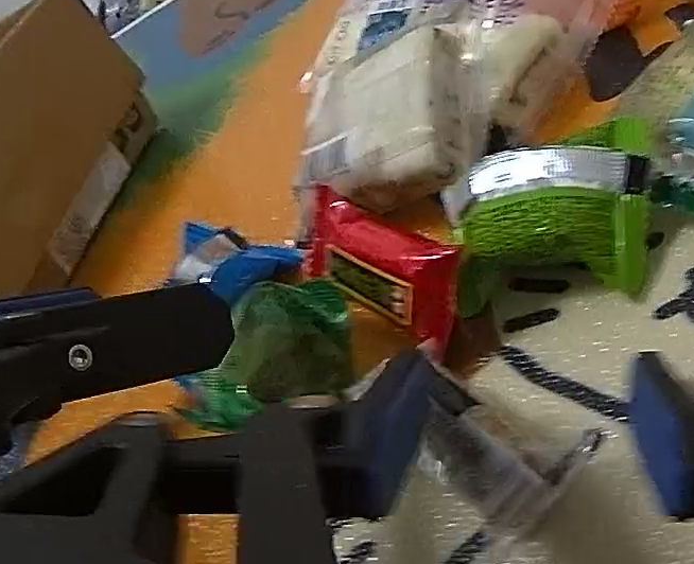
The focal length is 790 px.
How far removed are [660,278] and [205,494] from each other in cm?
13.3

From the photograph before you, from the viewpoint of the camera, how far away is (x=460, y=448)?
0.523 feet

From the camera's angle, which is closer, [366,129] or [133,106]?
[366,129]

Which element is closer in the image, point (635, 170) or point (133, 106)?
point (635, 170)

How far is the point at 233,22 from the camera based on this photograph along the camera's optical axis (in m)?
0.505

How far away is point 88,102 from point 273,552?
35.4cm

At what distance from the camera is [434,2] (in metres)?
0.273

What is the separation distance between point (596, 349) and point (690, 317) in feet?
0.077

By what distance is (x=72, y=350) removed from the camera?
5.91 inches

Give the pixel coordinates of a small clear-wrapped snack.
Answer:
[503, 457]

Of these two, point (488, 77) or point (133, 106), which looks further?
point (133, 106)

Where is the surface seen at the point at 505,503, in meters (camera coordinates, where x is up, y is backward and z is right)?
(-0.044, -0.152, 0.030)

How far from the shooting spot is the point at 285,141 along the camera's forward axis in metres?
0.342

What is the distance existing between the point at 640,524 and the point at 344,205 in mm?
128

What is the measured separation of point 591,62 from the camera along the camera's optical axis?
25.9 centimetres

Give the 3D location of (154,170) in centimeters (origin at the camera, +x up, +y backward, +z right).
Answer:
(5.5, -40.3, -10.1)

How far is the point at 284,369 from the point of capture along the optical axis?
7.98 inches

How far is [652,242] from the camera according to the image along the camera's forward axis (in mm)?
193
